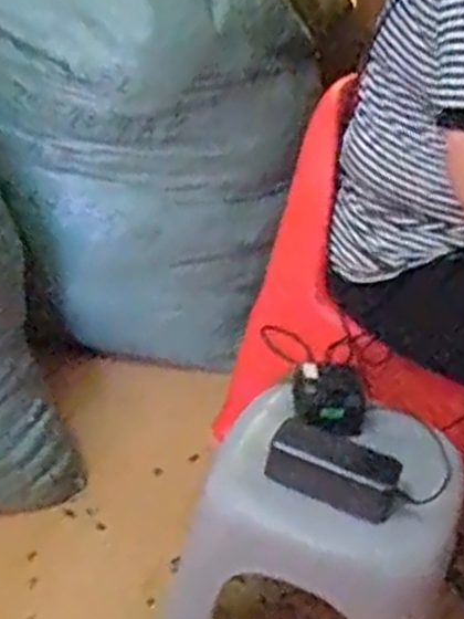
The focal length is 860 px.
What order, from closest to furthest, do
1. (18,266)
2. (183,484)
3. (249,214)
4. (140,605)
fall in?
(140,605)
(18,266)
(183,484)
(249,214)

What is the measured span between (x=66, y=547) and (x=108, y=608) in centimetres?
13.8

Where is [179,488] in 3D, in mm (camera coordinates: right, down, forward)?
(-84, 286, 1371)

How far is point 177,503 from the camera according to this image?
135.5cm

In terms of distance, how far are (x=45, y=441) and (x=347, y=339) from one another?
0.464 metres

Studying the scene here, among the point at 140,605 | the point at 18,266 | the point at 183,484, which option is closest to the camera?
the point at 140,605

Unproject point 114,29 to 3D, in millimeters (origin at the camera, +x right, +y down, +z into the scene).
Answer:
(-179, -425, 1317)

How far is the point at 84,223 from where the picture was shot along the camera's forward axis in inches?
56.87

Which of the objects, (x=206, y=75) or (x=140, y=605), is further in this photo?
(x=206, y=75)

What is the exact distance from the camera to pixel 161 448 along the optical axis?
1.398m

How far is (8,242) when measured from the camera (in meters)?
1.224

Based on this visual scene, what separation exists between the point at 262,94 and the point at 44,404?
605 mm

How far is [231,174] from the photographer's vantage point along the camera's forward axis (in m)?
1.476

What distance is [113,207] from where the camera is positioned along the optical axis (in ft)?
4.695

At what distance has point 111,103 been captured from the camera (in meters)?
1.341

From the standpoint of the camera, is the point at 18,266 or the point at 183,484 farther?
the point at 183,484

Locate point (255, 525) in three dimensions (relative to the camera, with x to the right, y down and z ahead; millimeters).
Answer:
(26, 241, 958)

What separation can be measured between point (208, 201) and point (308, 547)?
2.320 ft

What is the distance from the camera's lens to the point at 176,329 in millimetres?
1590

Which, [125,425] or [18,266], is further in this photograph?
[125,425]

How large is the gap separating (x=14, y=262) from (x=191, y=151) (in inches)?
14.18

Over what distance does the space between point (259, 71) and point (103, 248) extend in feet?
1.271

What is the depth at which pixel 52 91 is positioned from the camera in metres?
1.344
